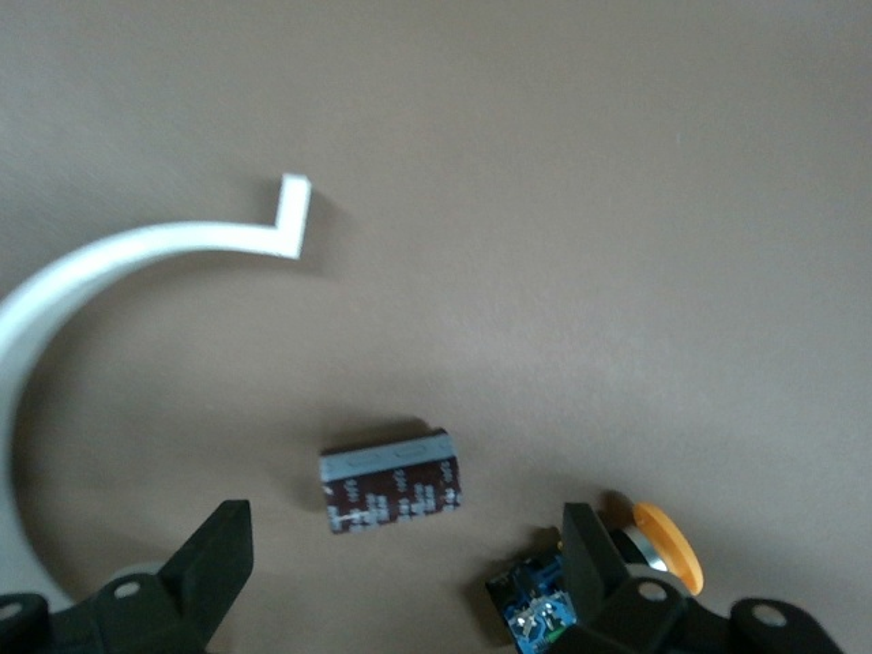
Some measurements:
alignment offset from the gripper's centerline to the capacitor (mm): left by 6; up by 11
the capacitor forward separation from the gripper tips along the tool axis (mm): 15
